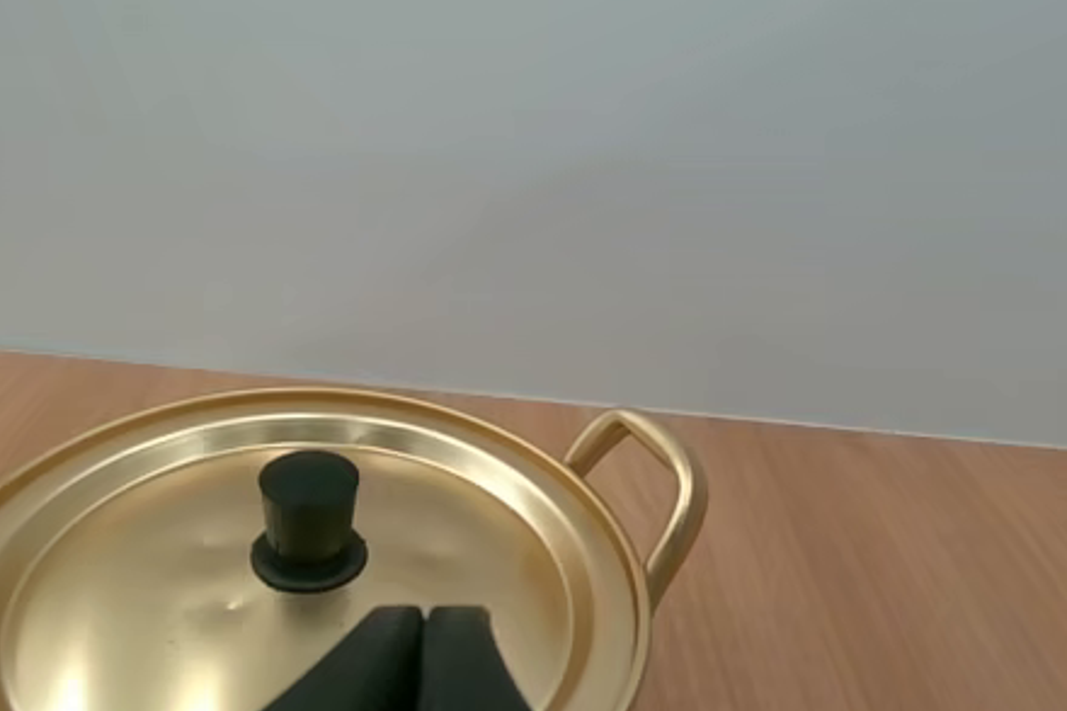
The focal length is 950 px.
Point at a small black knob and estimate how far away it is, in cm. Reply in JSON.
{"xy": [314, 522], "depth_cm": 20.9}
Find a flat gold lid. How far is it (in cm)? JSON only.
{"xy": [127, 600], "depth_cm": 21.3}
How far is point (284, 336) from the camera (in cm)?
42.7
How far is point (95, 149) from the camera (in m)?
0.38
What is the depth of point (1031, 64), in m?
0.37
